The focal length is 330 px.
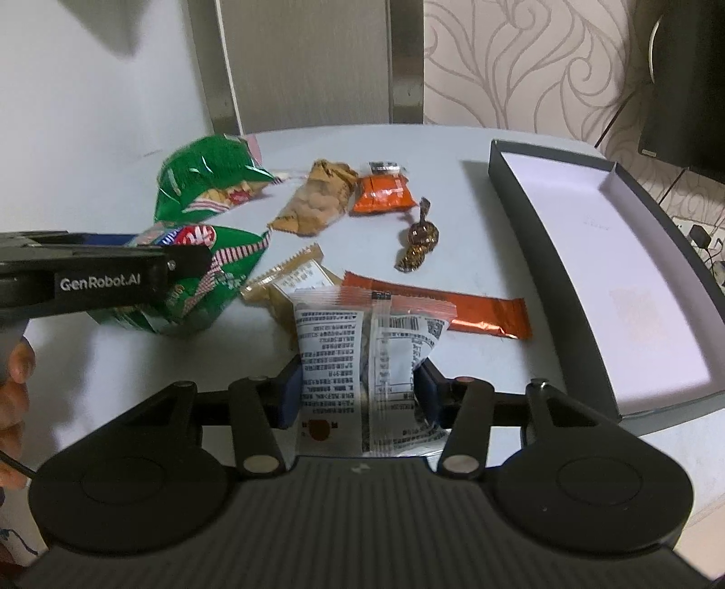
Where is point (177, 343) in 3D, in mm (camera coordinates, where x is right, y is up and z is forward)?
(-123, -39, 201)

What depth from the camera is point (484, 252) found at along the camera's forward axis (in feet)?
0.828

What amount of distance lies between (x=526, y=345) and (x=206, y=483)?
0.192m

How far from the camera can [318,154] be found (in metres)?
0.391

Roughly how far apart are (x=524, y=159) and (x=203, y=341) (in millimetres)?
346

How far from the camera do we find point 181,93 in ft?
1.742

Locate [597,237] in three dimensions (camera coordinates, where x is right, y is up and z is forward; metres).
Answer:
(0.222, 0.045, 0.259)

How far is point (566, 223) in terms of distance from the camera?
0.274m

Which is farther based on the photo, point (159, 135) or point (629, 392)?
point (159, 135)

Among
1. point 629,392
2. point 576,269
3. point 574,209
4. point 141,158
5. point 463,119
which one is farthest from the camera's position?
point 463,119

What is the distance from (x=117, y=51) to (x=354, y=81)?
1.607ft

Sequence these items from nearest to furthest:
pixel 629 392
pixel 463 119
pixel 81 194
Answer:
pixel 629 392 < pixel 81 194 < pixel 463 119

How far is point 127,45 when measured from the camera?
42.6cm

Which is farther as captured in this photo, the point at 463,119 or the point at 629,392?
the point at 463,119

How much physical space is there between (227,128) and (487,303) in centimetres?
55.9

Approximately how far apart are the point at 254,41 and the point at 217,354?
51.2cm

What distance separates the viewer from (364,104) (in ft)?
1.678

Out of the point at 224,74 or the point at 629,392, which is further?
the point at 224,74

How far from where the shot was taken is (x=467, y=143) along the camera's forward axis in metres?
0.407

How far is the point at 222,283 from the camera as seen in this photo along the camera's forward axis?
0.186 meters

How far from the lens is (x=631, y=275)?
0.223 meters

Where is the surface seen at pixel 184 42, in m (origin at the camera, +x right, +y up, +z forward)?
(-0.337, 0.462, 0.454)

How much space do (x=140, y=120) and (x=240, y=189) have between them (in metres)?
0.504
